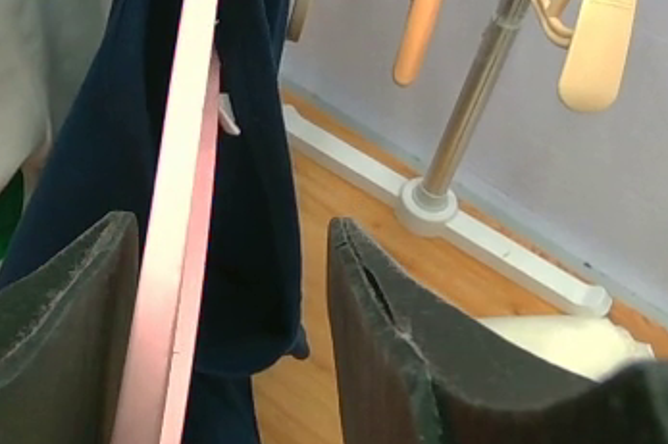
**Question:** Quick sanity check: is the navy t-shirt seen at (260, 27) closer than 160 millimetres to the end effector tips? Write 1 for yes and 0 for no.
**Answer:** 1

